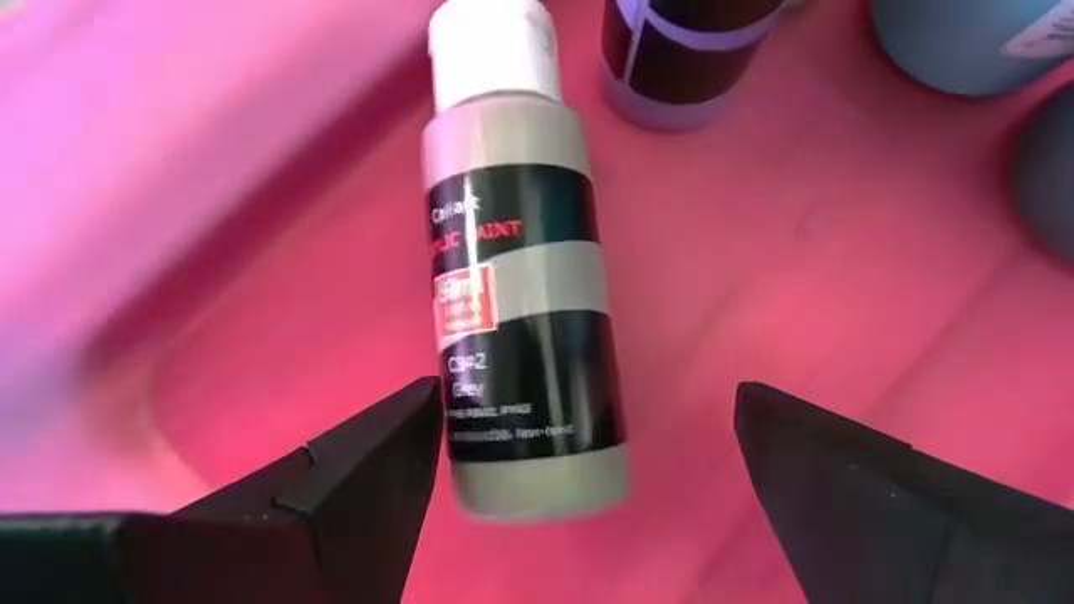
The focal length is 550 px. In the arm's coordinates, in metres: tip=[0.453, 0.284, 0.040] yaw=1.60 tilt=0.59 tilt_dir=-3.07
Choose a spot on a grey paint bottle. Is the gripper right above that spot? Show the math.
Grey paint bottle: pixel (521, 294)
Going straight down, the gripper lands at: (592, 401)
Gap right in the picture ≈ -0.013 m
Gap up in the picture ≈ 0.016 m
Picture right, in the arm's axes = (cos(yaw), sin(yaw)) = (cos(1.60), sin(1.60)) = (-0.029, 1.000)
Picture up, in the arm's axes = (-sin(yaw), cos(yaw)) = (-1.000, -0.029)
Move = gap right × picture right + gap up × picture up = -0.013 × (-0.029, 1.000) + 0.016 × (-1.000, -0.029) = (-0.016, -0.013) m
New position = tip + move = (0.453, 0.284) + (-0.016, -0.013) = (0.437, 0.271) m
Distance to move = √((-0.016)² + (-0.013)²) = 0.021 m
Lined up (within 0.02 m)? 0.021 ≥ 0.02, so no
